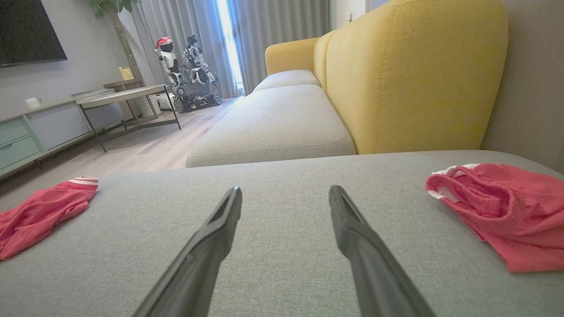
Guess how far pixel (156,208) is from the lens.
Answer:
Approx. 14.5 inches
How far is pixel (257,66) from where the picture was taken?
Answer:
Approx. 138.1 inches
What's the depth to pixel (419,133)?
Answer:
Approx. 21.6 inches
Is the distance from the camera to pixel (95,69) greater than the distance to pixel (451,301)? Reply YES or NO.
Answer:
YES
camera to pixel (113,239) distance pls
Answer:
Approx. 12.4 inches
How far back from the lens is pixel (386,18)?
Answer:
Approx. 18.7 inches
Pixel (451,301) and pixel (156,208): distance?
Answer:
Approx. 16.2 inches
